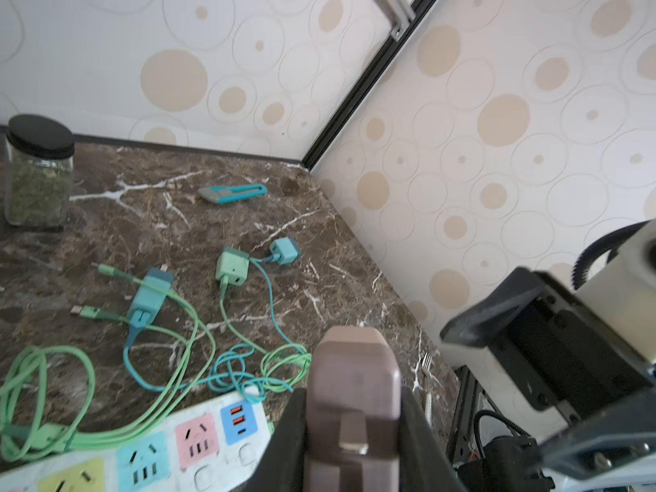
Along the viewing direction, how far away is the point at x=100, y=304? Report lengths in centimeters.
31.8 cm
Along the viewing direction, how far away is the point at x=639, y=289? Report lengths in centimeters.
14.1 cm
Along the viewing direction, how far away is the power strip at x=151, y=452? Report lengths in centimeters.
24.8 cm
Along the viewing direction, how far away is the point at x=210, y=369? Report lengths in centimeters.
34.3 cm
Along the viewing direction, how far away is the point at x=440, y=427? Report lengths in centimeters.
52.4 cm
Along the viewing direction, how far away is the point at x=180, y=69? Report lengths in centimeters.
47.0 cm
